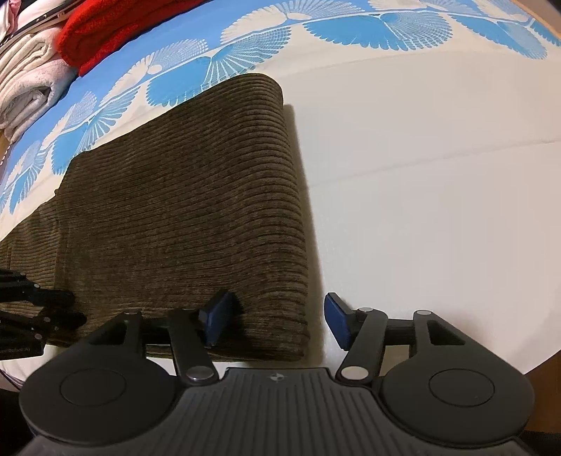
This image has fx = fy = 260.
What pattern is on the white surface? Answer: It has a blue fan-like pattern with radiating lines.
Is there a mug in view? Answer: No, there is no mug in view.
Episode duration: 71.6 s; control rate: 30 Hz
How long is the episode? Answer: The episode lasts 71.6 s.
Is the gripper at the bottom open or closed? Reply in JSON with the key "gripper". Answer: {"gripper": "open"}
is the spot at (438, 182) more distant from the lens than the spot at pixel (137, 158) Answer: No
